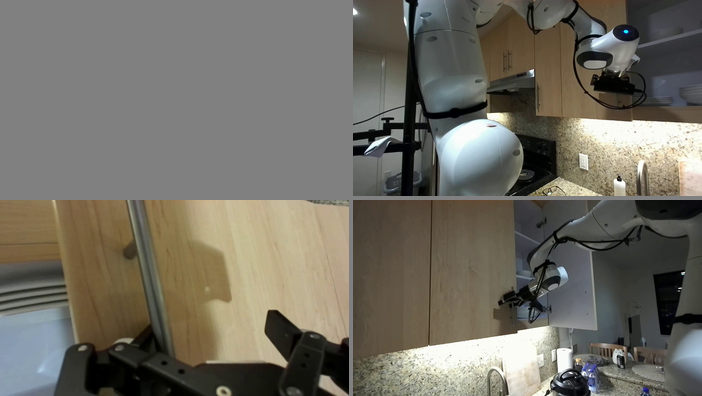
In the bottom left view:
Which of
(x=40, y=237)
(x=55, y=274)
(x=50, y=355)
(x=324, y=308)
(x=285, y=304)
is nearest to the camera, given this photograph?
(x=40, y=237)

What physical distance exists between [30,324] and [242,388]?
431 mm

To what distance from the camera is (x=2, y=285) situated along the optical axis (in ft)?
0.638

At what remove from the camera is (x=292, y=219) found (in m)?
0.322

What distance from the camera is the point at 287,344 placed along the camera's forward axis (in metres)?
0.130

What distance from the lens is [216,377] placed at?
0.078m

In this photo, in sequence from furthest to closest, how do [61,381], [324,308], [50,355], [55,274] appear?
[50,355] > [324,308] > [55,274] > [61,381]

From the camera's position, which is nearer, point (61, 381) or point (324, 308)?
point (61, 381)

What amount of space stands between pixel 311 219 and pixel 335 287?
12.3 centimetres

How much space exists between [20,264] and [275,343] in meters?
0.227

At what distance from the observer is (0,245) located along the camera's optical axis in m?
0.175

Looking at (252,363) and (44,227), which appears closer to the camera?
(252,363)

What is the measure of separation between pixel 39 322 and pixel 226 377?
1.373 ft

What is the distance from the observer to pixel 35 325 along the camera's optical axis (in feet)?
1.276

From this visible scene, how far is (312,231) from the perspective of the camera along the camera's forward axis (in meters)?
0.342

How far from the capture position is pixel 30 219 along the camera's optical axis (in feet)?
0.605

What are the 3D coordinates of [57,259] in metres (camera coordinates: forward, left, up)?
(0.191, 0.113, 0.038)

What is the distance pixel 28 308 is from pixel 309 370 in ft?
0.788

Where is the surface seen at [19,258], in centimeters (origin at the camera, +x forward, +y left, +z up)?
(17.9, 14.0, 3.6)

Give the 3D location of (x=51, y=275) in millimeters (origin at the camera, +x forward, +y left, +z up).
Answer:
(211, 131, 25)

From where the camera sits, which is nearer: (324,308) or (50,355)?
(324,308)

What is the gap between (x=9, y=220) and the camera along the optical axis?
0.178m

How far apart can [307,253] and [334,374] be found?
10.78 inches
